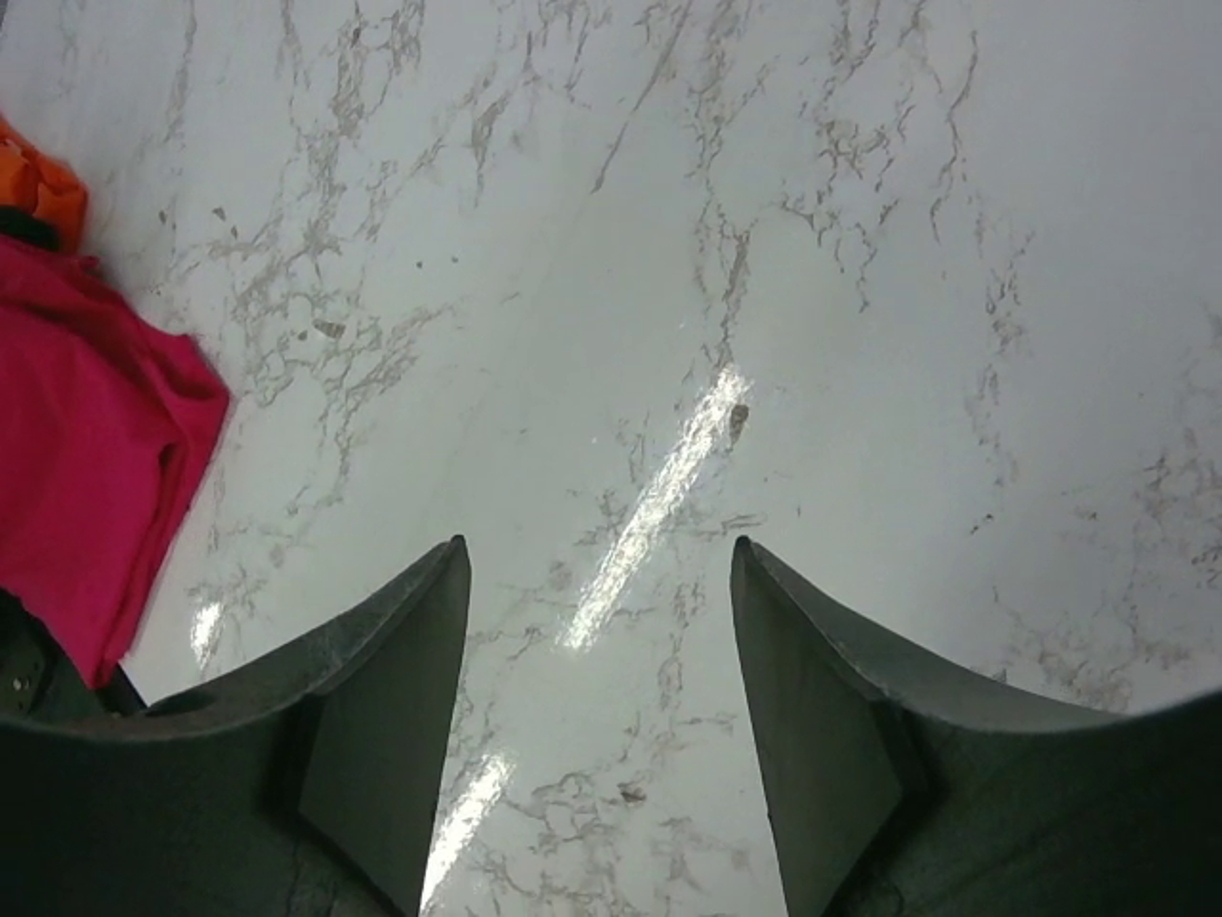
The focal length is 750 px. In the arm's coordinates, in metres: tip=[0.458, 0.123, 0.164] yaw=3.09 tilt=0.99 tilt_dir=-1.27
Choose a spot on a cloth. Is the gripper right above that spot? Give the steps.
Cloth: pixel (111, 402)
Where the gripper would land: (788, 528)
Gap right in the picture ≈ -0.413 m
Gap up in the picture ≈ 0.071 m
Picture right, in the arm's axes = (cos(yaw), sin(yaw)) = (cos(3.09), sin(3.09)) = (-0.999, 0.052)
Picture up, in the arm's axes = (-sin(yaw), cos(yaw)) = (-0.052, -0.999)
Move = gap right * picture right + gap up * picture up = -0.413 * (-0.999, 0.052) + 0.071 * (-0.052, -0.999) = (0.409, -0.092) m
New position = tip + move = (0.458, 0.123) + (0.409, -0.092) = (0.867, 0.031) m
Distance to move = sqrt(0.409^2 + (-0.092)^2) = 0.419 m
Lined up (within 0.02 m)? 0.419 >= 0.02, so no
